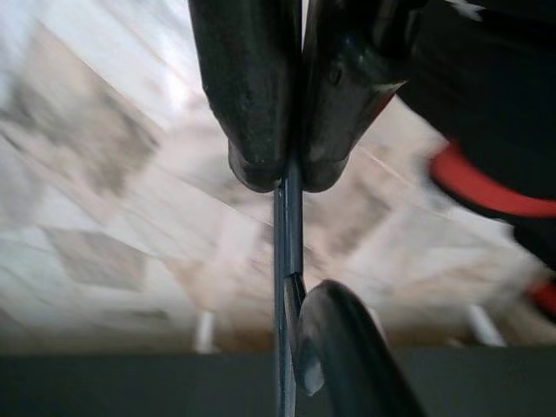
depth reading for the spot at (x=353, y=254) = 1.075 m
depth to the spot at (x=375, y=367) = 0.048 m
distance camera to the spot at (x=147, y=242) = 1.019 m
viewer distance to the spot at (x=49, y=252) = 1.028 m
